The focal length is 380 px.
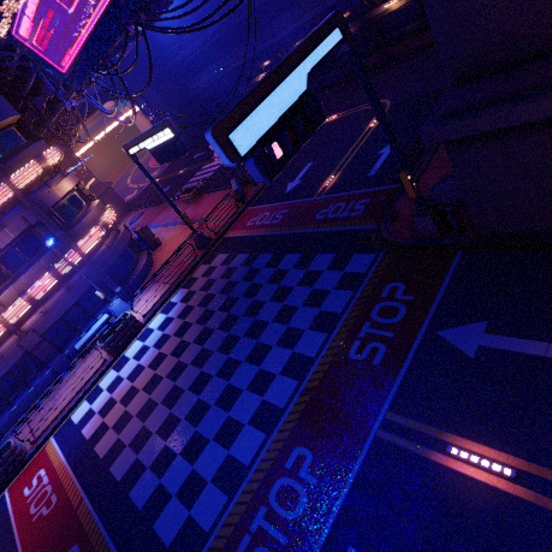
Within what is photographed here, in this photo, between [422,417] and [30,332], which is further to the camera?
[30,332]

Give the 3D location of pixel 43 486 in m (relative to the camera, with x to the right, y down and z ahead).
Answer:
(-9.27, 8.37, 14.69)

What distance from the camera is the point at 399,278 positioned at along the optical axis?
12718 mm

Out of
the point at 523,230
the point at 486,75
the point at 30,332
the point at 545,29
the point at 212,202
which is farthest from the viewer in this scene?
the point at 212,202

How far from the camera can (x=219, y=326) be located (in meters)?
16.2

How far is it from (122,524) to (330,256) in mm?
11471

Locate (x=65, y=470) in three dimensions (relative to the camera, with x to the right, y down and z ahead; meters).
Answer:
(-8.36, 7.71, 14.67)

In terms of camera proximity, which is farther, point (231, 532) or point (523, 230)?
point (523, 230)

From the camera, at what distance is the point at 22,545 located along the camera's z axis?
42.4 feet

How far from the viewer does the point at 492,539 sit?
23.3 ft

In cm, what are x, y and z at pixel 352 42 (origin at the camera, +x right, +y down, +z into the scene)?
(192, -595, 989)

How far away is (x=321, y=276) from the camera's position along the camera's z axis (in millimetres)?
14997

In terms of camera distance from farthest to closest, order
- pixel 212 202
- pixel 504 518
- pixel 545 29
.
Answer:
pixel 212 202 > pixel 545 29 > pixel 504 518

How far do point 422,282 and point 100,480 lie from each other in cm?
1276

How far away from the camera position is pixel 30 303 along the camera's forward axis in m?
19.0

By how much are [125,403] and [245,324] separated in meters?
6.20

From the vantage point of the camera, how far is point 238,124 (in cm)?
762

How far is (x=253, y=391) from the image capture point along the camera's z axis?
12.5m

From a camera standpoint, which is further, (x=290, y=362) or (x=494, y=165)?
(x=290, y=362)

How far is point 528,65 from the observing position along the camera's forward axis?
8.38m

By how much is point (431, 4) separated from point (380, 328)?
26.3 feet

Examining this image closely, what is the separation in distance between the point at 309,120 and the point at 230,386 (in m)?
8.84

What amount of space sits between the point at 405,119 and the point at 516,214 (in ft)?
40.3
